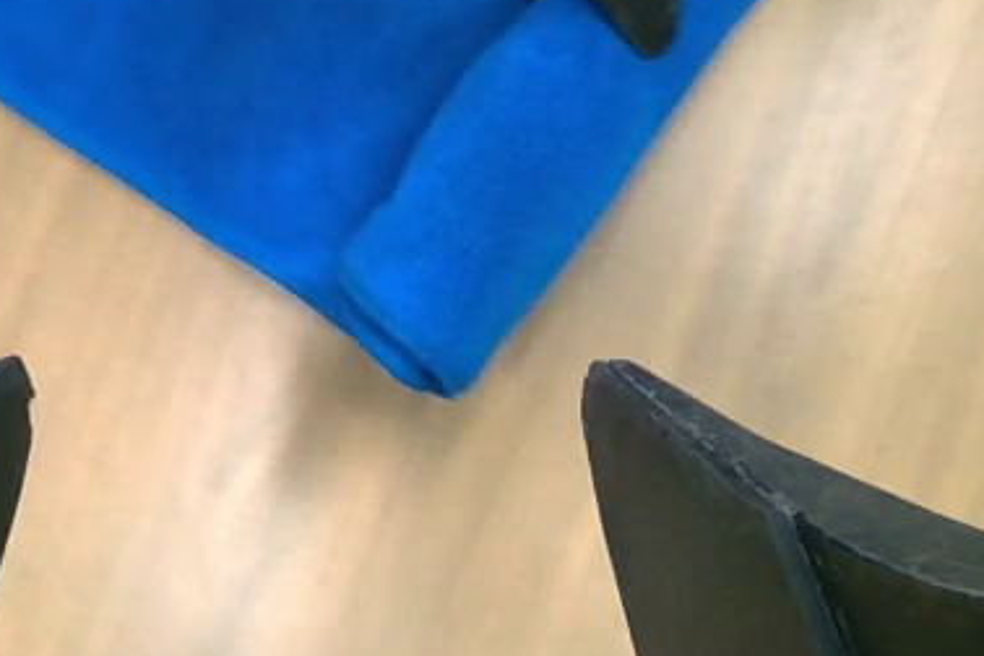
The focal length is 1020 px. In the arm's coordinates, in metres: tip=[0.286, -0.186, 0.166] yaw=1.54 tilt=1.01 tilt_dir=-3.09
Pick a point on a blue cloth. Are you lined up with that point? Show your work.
Blue cloth: pixel (225, 6)
Going straight down, the gripper lands at: (391, 382)
Error right in the picture: about -0.049 m
Error up in the picture: about 0.113 m
Picture right, in the arm's axes = (cos(yaw), sin(yaw)) = (cos(1.54), sin(1.54)) = (0.031, 1.000)
Picture up, in the arm's axes = (-sin(yaw), cos(yaw)) = (-1.000, 0.031)
Move = error right * picture right + error up * picture up = -0.049 * (0.031, 1.000) + 0.113 * (-1.000, 0.031) = (-0.115, -0.045) m
New position = tip + move = (0.286, -0.186) + (-0.115, -0.045) = (0.171, -0.231) m
Length of the move = sqrt((-0.115)^2 + (-0.045)^2) = 0.123 m
Lined up (within 0.02 m)? 0.123 >= 0.02, so no
